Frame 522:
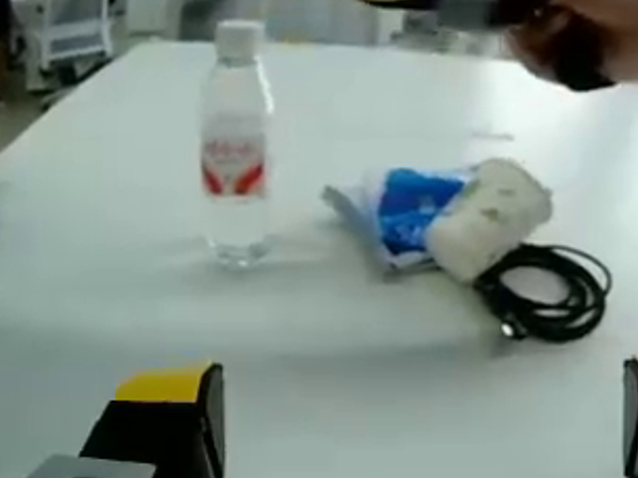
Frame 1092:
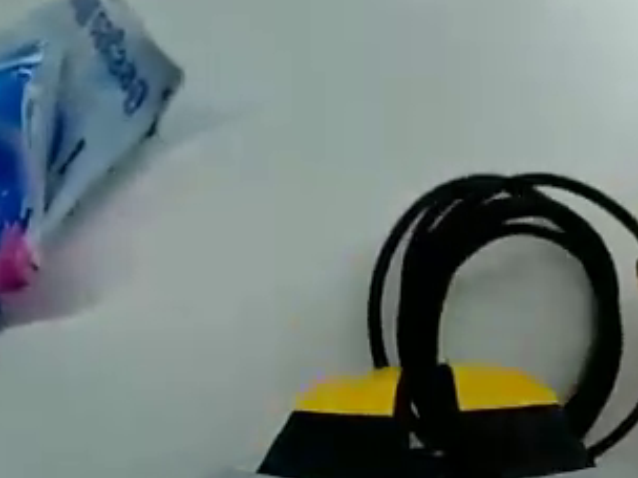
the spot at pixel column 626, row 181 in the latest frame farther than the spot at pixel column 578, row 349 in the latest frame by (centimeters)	3
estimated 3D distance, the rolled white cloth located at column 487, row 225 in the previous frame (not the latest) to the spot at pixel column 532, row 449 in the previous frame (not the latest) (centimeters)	16
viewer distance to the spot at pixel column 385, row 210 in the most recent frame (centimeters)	17
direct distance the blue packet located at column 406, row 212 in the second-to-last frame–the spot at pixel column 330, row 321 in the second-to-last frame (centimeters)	12
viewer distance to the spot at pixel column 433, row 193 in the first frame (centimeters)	37
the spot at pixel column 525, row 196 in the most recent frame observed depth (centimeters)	15
